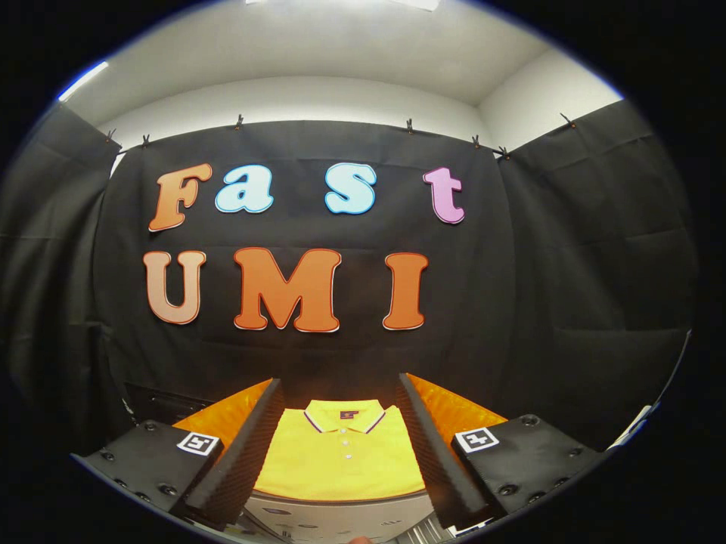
Operator: Which one is farther, camera-wise: pixel (x=453, y=298) or pixel (x=242, y=289)?
Robot: pixel (x=453, y=298)
Operator: How far does pixel (x=432, y=342) sit from pixel (x=242, y=289) in metres?
Robot: about 0.754 m
Operator: please estimate depth for pixel (x=432, y=342)
In metres, please.
Robot: about 0.907 m
Operator: At what distance from the camera does pixel (x=292, y=368) appear in metres?
Robot: about 0.795 m
